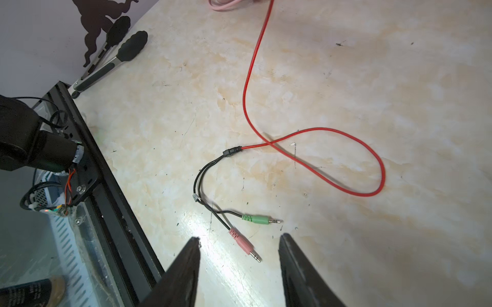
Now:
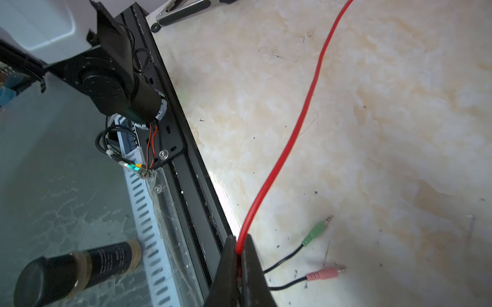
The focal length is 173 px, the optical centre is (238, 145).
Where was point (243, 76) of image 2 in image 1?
[142, 107]
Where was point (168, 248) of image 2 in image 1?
[89, 268]
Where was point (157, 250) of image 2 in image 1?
[80, 276]
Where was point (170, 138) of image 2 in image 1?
[87, 174]
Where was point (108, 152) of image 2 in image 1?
[31, 206]
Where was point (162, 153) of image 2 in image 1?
[79, 187]
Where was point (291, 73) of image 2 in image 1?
[175, 93]
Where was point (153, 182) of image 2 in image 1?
[74, 216]
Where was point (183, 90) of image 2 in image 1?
[99, 134]
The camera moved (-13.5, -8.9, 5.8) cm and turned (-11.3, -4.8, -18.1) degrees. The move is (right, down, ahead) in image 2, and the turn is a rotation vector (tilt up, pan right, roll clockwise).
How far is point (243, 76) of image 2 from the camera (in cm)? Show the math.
Match in image 1: (142, 107)
Lens distortion: small
Without the rotation = (142, 107) rotated by (11.3, 4.8, 18.1) degrees = (175, 44)
Parallax in x = 175 - 243 = -68 px
Pixels from centre = 175 - 238 = -63 px
Depth = (focal length * move right - pixels from centre * move ahead) / parallax = (173 * (-13.5) - (-63) * 5.8) / (-68) = (-2335.5 - (-365.4)) / (-68) = -1970.1 / (-68) = 29.0 cm
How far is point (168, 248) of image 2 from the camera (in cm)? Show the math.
Match in image 1: (89, 268)
Lens distortion: small, but non-square pixels can throw off triangulation
Estimated depth ~ 23.8 cm
